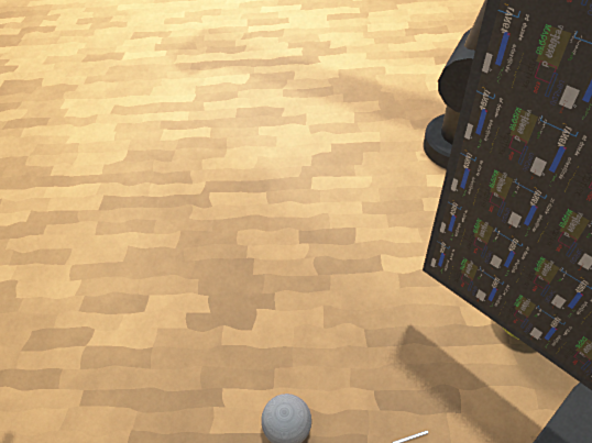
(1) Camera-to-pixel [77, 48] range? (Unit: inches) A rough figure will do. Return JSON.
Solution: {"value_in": 46}
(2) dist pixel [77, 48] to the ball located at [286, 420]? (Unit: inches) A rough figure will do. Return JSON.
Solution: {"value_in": 41}
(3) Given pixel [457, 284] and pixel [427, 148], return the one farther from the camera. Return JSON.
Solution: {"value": "pixel [427, 148]"}
